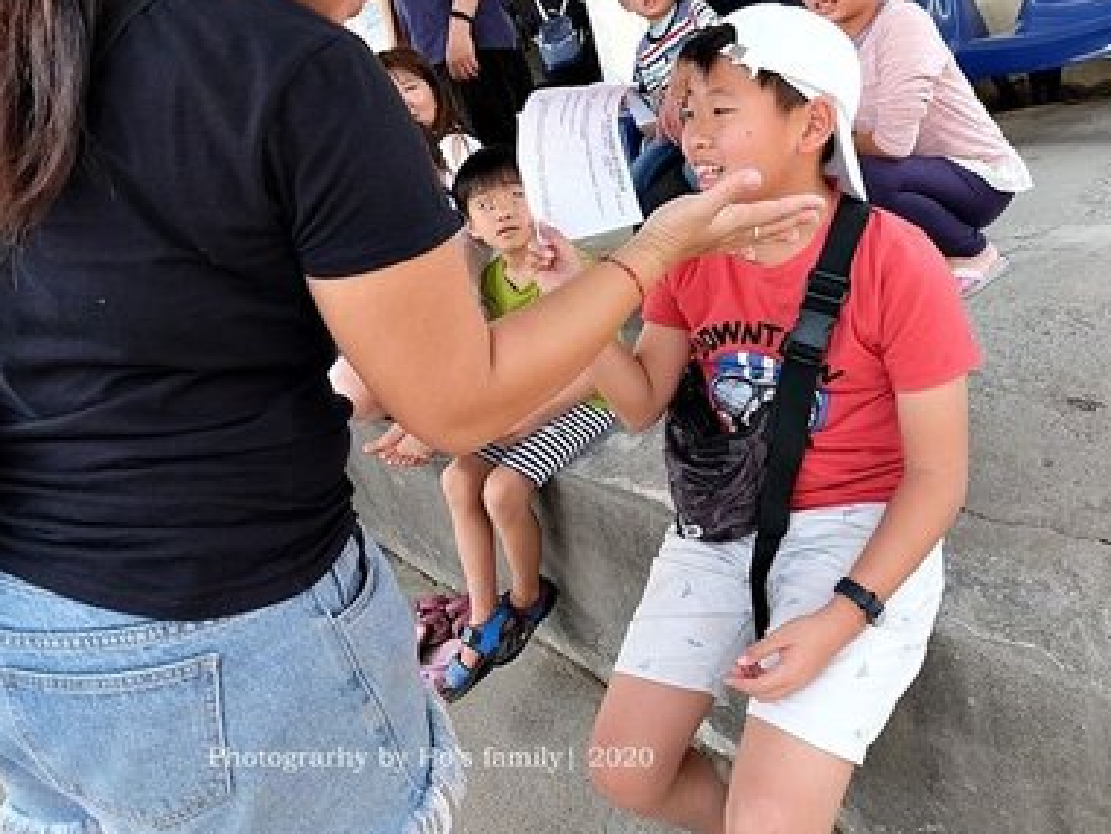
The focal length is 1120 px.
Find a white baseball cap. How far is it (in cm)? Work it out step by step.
Location: (806, 71)
Endpoints: (756, 4), (864, 199)
Size in the image = √((864 − 756)² + (199 − 4)²) = 223 px
Physical size ≈ 25.6 cm
Distance from the camera = focal length × physical size / size in the image = 1120 × 25.6 / 223 = 128.6 cm
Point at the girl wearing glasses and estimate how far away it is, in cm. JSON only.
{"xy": [911, 94], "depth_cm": 200.3}
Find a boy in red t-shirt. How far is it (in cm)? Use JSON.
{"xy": [835, 494], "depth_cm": 134.4}
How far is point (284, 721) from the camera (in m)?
0.977
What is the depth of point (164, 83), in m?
0.857
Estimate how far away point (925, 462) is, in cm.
123.1
